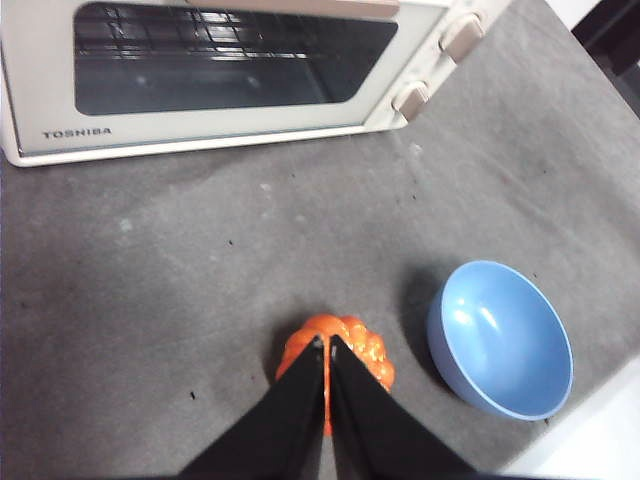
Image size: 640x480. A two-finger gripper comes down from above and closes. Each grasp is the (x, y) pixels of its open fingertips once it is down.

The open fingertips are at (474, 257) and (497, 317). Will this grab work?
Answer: Yes

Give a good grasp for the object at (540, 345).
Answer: [[457, 252], [467, 318]]

